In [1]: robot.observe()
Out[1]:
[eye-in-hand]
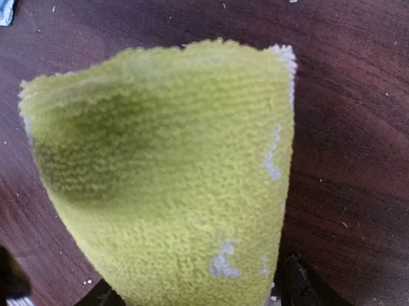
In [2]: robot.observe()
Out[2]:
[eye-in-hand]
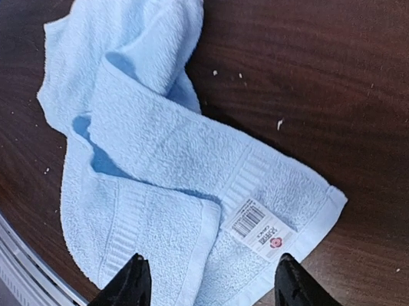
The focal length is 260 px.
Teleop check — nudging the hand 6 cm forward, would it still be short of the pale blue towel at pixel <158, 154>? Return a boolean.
True
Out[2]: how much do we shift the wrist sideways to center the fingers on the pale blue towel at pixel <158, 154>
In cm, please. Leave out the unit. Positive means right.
-3.6
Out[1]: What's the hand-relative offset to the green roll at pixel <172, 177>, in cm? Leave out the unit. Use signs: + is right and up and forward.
(-0.7, +6.3, -2.7)
